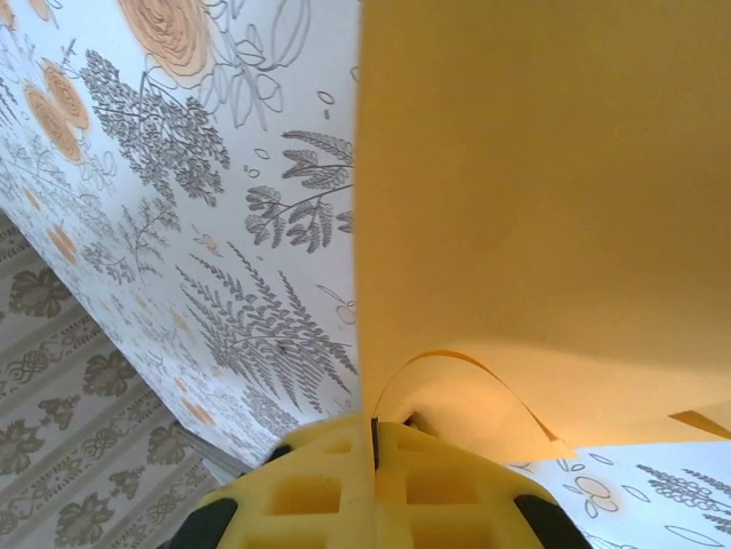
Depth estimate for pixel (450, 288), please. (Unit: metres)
0.107 metres
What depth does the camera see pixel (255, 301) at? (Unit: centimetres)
19.3 centimetres
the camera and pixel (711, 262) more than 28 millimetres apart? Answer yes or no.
yes
